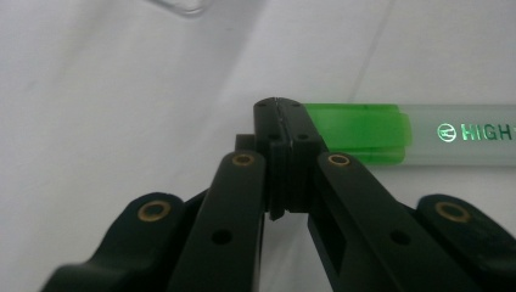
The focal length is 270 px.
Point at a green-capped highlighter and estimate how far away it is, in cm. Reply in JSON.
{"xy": [390, 134], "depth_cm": 10.2}
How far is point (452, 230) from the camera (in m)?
0.058
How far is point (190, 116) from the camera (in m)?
0.112
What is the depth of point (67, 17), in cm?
11.8
